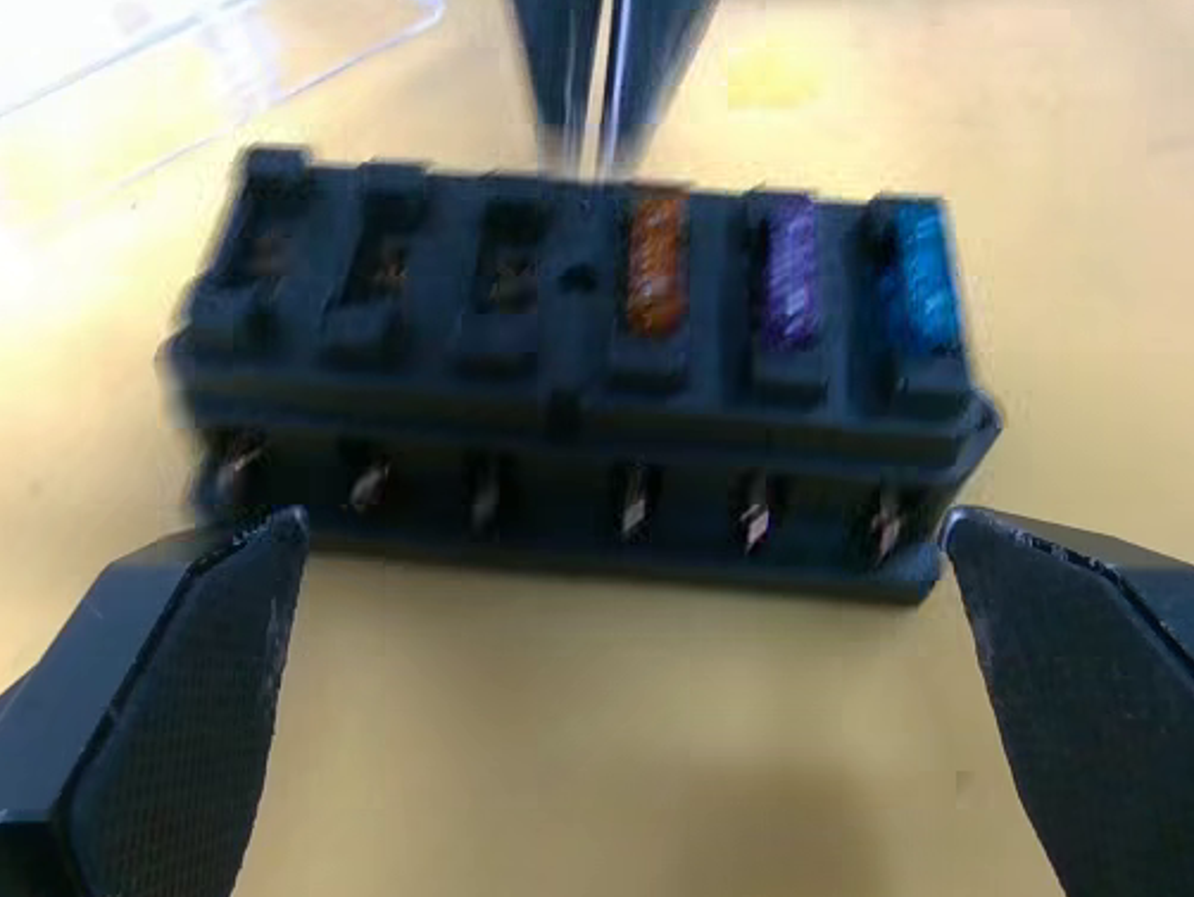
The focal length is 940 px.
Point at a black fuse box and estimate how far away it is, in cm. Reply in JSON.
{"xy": [407, 358], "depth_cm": 11.3}
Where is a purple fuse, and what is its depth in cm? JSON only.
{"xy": [788, 317], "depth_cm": 11.0}
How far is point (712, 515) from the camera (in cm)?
12.1
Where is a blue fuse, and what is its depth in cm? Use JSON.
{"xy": [921, 289], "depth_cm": 11.0}
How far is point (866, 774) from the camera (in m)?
0.111
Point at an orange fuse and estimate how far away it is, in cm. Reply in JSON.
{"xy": [657, 241], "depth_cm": 11.7}
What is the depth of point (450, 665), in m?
0.121
